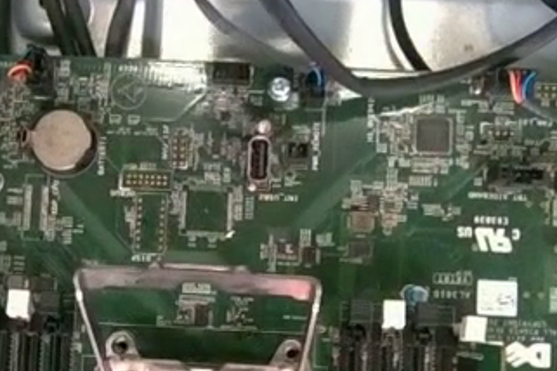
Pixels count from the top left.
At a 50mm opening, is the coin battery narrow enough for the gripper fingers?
Yes
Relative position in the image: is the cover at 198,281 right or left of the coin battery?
Right
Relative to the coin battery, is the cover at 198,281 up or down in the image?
Down
